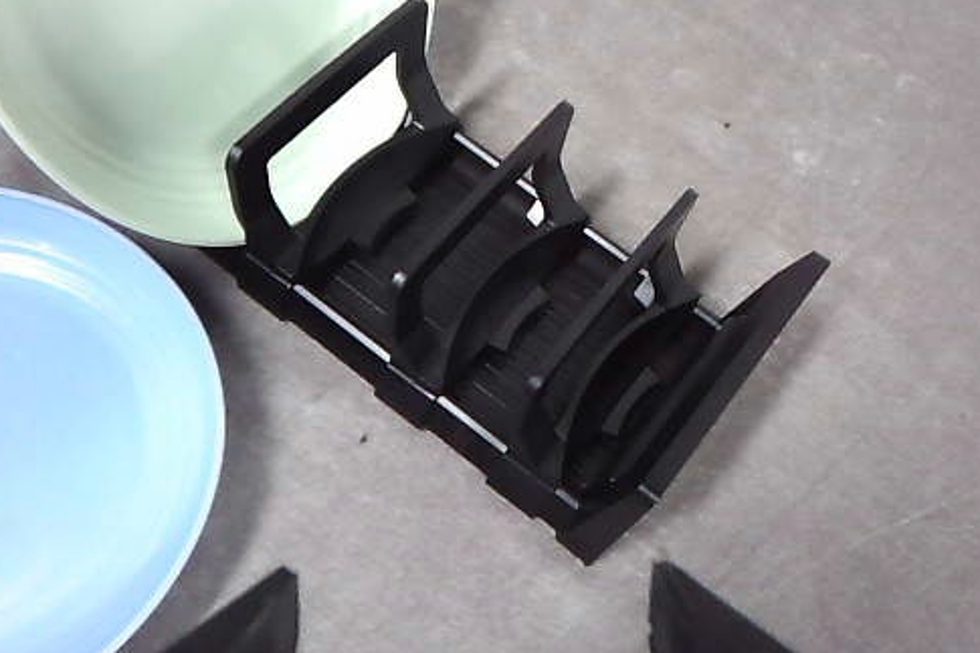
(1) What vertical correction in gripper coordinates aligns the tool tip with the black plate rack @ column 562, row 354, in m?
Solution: down by 0.026 m
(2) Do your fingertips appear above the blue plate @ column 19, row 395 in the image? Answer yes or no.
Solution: no
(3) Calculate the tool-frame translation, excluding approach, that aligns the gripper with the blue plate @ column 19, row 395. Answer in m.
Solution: left by 0.165 m / down by 0.054 m
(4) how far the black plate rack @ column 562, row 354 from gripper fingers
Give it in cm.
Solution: around 17.4 cm
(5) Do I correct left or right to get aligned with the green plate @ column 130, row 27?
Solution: left
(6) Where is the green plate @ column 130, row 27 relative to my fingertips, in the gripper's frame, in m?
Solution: left by 0.120 m / up by 0.070 m / forward by 0.238 m
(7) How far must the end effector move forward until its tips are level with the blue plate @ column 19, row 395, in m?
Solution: around 0.203 m
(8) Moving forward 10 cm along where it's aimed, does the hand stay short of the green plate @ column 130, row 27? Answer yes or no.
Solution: yes
